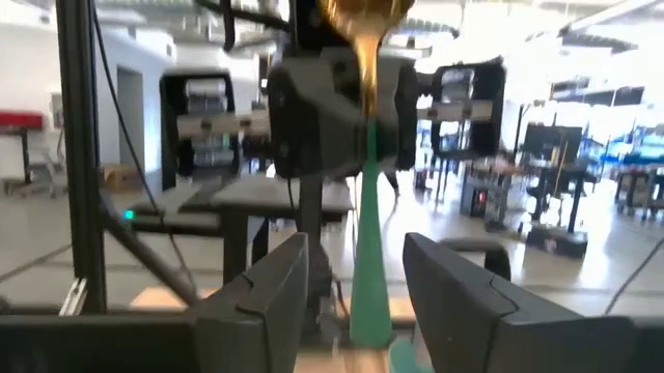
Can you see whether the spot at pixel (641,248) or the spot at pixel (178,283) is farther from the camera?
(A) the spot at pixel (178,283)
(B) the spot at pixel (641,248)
(B) the spot at pixel (641,248)
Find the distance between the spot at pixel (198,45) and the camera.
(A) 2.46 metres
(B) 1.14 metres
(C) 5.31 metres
(C) 5.31 metres
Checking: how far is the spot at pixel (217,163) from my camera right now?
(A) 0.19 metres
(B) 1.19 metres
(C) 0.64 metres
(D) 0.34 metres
(A) 0.19 metres
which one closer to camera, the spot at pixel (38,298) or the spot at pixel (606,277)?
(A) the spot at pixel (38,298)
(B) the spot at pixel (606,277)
(A) the spot at pixel (38,298)
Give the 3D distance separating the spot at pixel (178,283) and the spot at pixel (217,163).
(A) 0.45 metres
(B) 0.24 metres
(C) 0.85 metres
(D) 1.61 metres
(A) 0.45 metres
